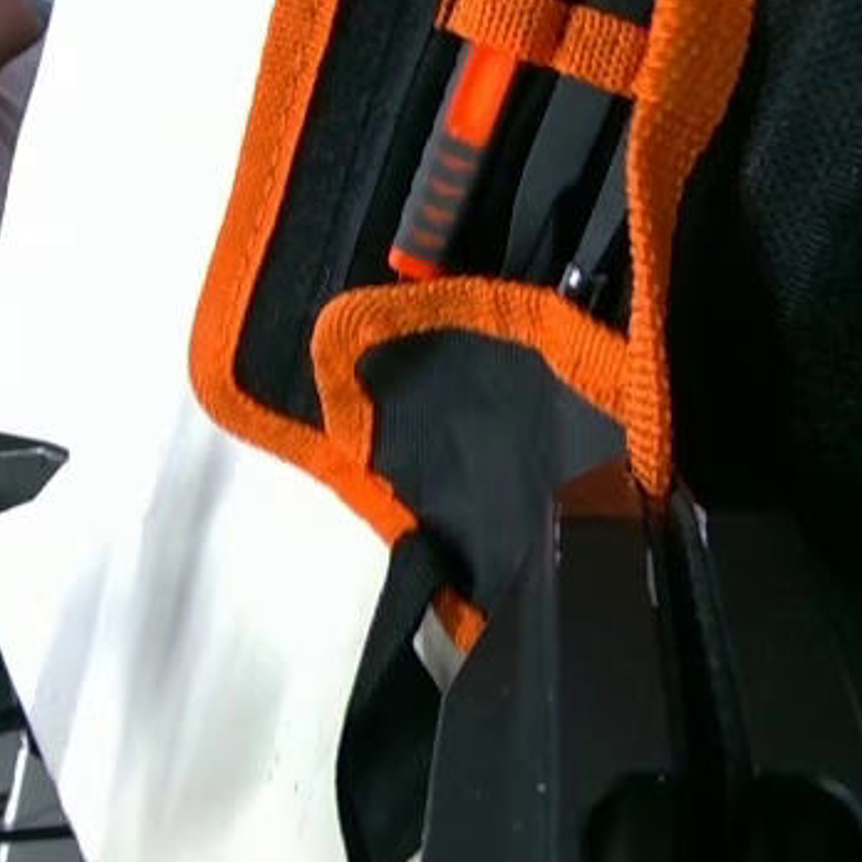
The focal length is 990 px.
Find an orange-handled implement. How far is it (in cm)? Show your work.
Location: (449, 167)
Edges: (410, 279), (492, 51)
Apparent size = √((492 - 410)² + (279 - 51)²) = 242 px
Actual size ≈ 3.4 cm
Depth = focal length × actual size / apparent size = 990 × 3.4 / 242 = 13.9 cm
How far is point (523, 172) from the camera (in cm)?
13.5
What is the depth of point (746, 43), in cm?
9.1
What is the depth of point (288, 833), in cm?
21.7
